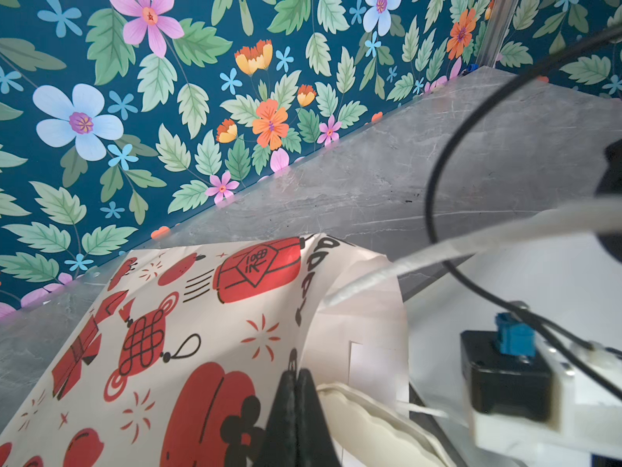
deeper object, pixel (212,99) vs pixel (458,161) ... pixel (458,161)
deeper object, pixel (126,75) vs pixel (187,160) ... pixel (187,160)
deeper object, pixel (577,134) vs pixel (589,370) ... pixel (577,134)
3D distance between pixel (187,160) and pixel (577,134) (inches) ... 26
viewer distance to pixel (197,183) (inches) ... 17
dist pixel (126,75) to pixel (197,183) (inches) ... 7
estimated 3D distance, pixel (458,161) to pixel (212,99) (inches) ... 16
